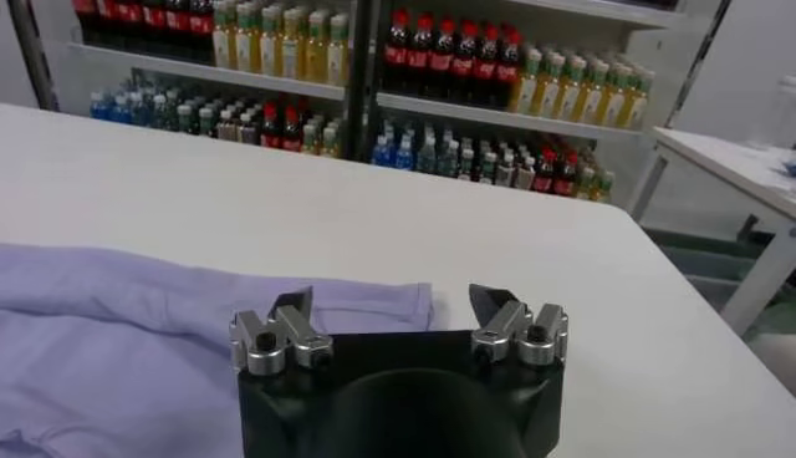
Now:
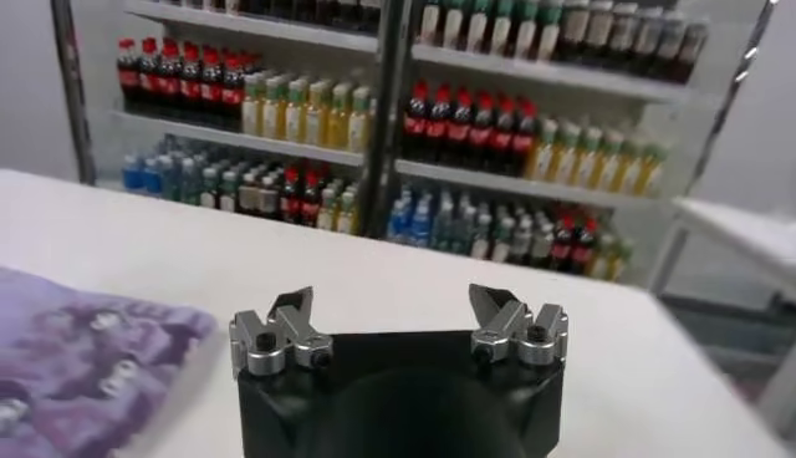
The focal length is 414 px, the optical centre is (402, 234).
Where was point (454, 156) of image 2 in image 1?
[437, 88]
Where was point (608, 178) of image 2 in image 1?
[592, 110]
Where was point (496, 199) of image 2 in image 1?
[479, 133]
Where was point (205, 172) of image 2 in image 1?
[179, 109]
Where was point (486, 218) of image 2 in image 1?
[470, 152]
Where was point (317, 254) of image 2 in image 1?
[300, 178]
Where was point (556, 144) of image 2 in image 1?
[541, 75]
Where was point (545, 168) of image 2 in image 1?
[529, 100]
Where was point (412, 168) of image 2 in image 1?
[394, 102]
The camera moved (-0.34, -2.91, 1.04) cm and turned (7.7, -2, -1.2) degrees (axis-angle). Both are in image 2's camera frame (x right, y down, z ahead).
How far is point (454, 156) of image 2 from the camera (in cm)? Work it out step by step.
Same point in image 1: (437, 88)
Lens distortion: small
Without the rotation = (437, 88) rotated by (-7.7, 2, 1.2) degrees = (452, 149)
Disparity in y = 149 - 156 = -7 px, too small to triangulate
Estimated depth: about 138.5 cm
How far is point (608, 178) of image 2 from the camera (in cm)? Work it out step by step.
Same point in image 1: (592, 110)
Lens distortion: small
Without the rotation = (592, 110) rotated by (-7.7, 2, 1.2) degrees = (606, 171)
Disparity in y = 171 - 178 = -7 px, too small to triangulate
Estimated depth: about 134.9 cm
